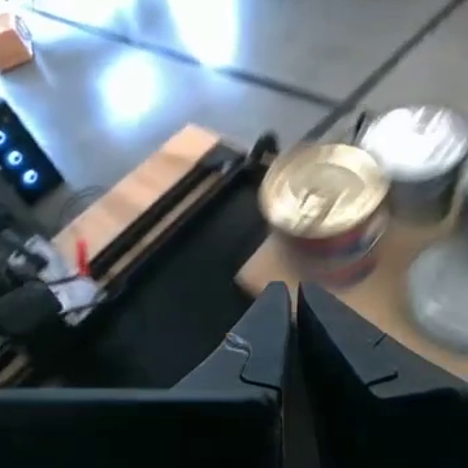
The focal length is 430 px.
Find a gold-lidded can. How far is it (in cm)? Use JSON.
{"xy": [326, 198], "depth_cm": 30.0}
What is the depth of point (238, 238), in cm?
60.0
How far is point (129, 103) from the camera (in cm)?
246.0
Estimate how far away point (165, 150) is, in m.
0.761
